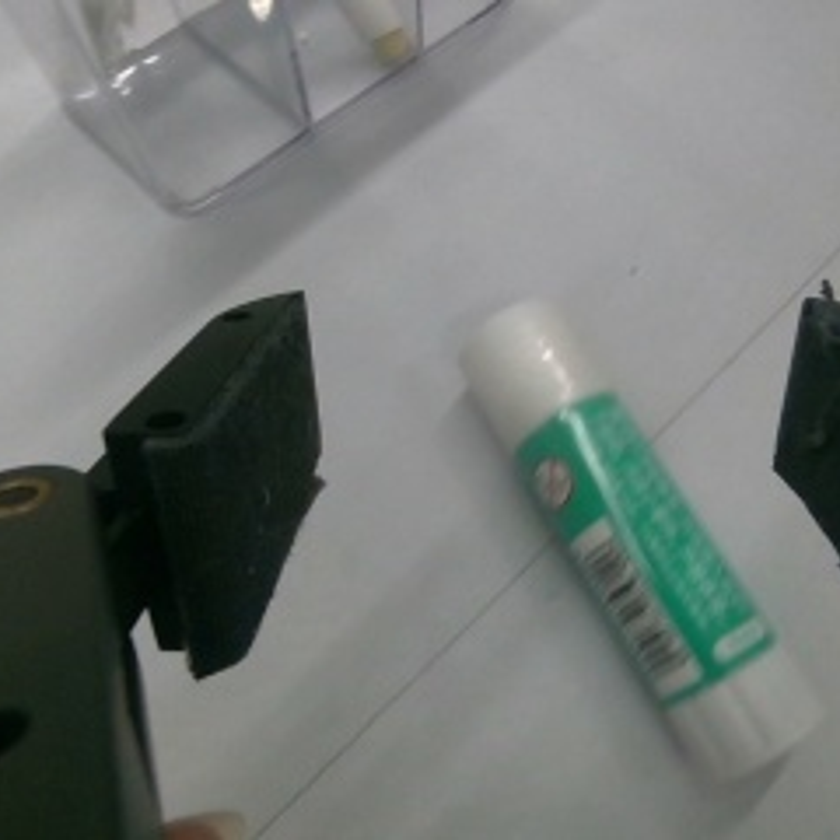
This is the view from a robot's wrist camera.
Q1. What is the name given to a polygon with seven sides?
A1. A heptagon

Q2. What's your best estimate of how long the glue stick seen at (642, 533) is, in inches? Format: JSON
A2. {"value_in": 3.8}

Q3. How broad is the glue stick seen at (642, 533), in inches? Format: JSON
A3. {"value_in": 1.0}

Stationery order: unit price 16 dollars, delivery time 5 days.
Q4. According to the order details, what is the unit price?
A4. 16 dollars

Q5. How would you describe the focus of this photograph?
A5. Soft and slightly blurry

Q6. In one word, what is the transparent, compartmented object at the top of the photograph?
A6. Container

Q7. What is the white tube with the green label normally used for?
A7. It is normally used for sticking paper and similar light materials together.

